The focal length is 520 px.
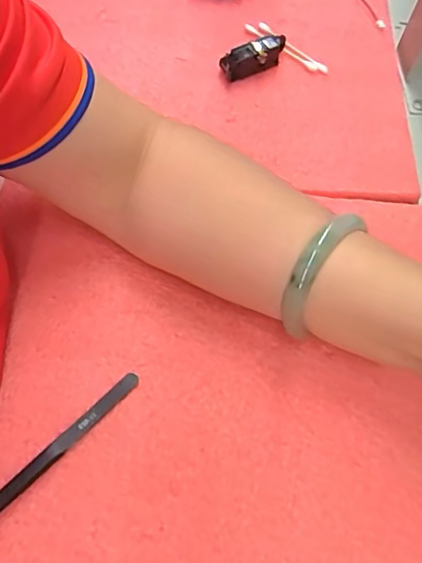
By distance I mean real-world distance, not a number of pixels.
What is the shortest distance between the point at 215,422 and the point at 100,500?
0.070 meters

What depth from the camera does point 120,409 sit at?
300mm

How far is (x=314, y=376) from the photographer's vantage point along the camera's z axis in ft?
1.022

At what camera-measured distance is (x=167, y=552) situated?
27.8 centimetres

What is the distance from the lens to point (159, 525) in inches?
11.09

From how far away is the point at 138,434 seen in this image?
0.297m

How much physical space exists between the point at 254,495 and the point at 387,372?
3.82 inches

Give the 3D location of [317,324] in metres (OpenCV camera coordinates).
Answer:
(0.052, 0.019, 0.276)

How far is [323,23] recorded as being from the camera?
16.47 inches

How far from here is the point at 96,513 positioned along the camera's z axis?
282 millimetres

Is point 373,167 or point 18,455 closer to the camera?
point 18,455

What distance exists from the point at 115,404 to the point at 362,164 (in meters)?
0.222

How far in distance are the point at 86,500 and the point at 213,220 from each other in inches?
6.16

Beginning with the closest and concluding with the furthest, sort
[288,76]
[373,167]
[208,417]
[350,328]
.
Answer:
[350,328] → [208,417] → [373,167] → [288,76]

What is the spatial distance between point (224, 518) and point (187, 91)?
0.920 feet

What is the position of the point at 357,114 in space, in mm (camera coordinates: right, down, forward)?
(106, -122, 378)

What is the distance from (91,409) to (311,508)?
0.121 metres

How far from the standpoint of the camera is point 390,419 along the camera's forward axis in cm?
30.3

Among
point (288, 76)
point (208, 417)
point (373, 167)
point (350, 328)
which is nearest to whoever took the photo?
point (350, 328)

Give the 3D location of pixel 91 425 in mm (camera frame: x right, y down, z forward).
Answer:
(-65, 76, 295)

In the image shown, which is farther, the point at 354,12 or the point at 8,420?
the point at 354,12

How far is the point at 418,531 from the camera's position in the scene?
28.4 cm

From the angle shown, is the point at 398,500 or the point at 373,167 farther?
the point at 373,167
